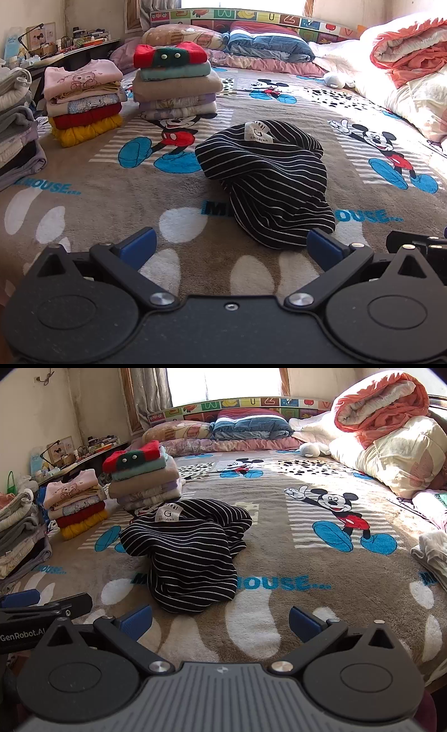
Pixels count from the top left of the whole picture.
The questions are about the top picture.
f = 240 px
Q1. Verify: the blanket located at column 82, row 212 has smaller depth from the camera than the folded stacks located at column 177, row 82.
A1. Yep.

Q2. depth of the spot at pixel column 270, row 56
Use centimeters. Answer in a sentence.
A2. The estimated depth of the spot at pixel column 270, row 56 from the camera is 128.4 centimeters.

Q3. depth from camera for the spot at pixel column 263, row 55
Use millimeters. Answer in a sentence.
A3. Along the camera's viewing axis, the spot at pixel column 263, row 55 is 1282 millimeters out.

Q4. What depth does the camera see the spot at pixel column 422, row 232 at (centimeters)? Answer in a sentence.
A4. Looking through the camera, the spot at pixel column 422, row 232 is about 31.2 centimeters away.

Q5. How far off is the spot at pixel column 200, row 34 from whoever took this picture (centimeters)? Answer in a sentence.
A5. From where the picture was taken, the spot at pixel column 200, row 34 is about 132.9 centimeters away.

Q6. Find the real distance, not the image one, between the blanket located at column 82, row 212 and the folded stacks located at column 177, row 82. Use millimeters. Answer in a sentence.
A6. The real-world distance between the blanket located at column 82, row 212 and the folded stacks located at column 177, row 82 is approximately 403 millimeters.

